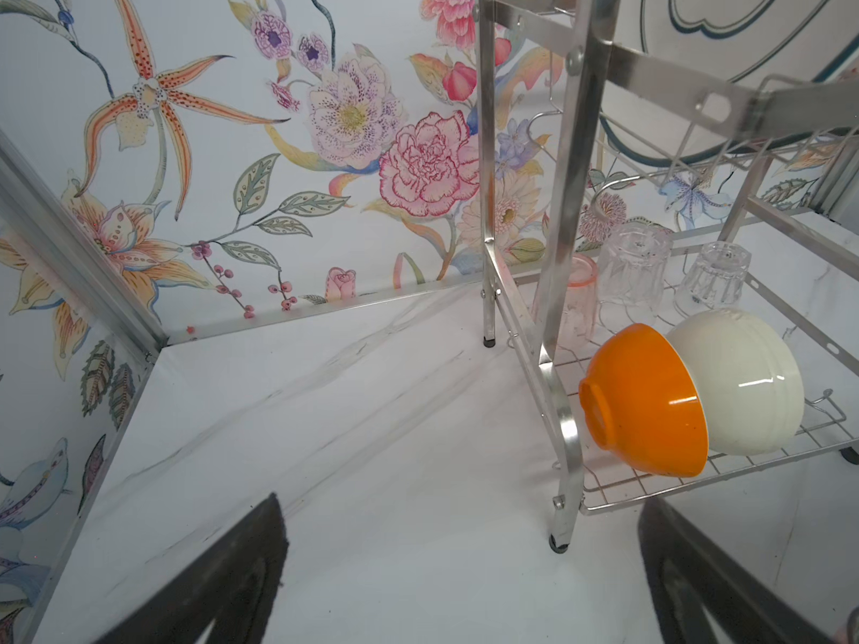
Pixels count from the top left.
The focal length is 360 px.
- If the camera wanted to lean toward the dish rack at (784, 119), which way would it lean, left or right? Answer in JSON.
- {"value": "right"}
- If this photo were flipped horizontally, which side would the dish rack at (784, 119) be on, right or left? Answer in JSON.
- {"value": "left"}
